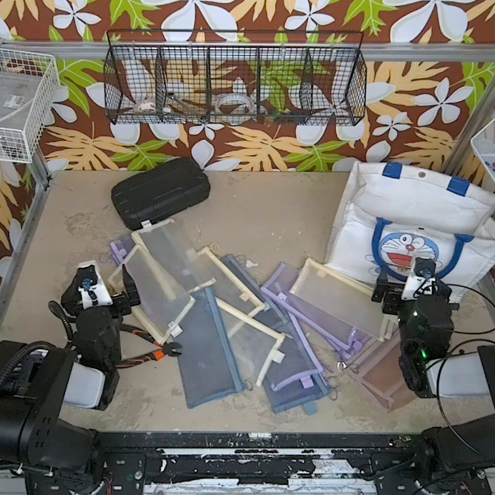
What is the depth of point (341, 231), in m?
0.93
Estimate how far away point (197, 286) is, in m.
0.96
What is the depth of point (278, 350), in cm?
87.6
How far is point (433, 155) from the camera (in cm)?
123.1
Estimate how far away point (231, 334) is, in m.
0.91
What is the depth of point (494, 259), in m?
0.84
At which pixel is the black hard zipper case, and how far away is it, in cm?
(182, 185), 112.8 cm
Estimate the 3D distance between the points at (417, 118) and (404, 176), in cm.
27.7
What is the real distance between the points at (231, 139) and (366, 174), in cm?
39.4
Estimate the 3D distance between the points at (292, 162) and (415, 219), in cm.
39.9
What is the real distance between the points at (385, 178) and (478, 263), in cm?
25.4
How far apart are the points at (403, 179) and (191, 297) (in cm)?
54.1
